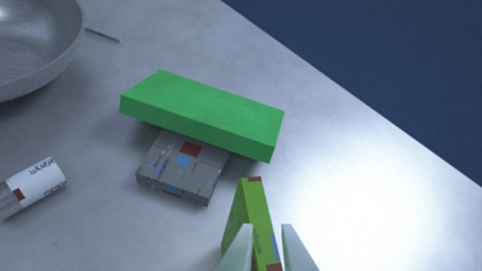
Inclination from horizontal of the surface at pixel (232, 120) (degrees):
21
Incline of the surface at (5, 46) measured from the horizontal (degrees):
0
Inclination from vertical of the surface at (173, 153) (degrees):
90
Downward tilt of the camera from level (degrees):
52
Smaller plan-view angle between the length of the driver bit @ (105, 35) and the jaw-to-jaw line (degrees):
18
